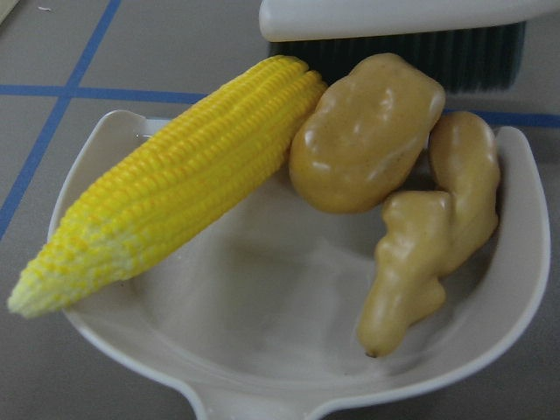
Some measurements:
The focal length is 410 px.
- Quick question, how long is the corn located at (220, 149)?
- 0.176 m
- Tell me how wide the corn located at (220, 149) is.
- 0.045 m
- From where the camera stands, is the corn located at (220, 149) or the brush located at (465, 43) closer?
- the corn
